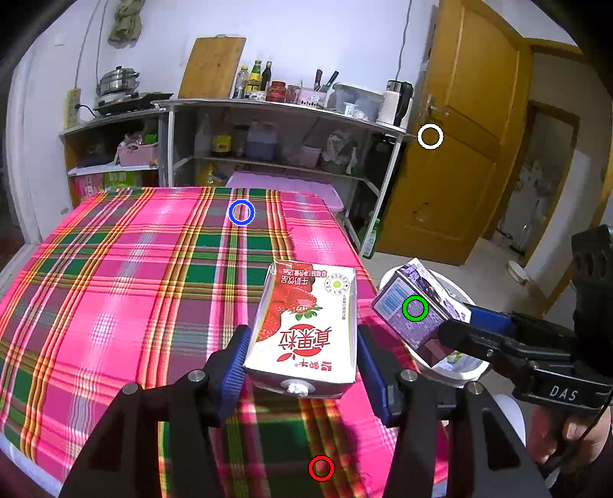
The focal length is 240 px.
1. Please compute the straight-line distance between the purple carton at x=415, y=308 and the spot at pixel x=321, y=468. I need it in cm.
13.7
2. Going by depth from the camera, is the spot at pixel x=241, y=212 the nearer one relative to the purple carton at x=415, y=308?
nope
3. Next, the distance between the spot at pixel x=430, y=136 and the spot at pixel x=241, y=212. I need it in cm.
110.9
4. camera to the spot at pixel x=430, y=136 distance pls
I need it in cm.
95.4
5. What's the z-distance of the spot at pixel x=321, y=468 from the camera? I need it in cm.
12.7
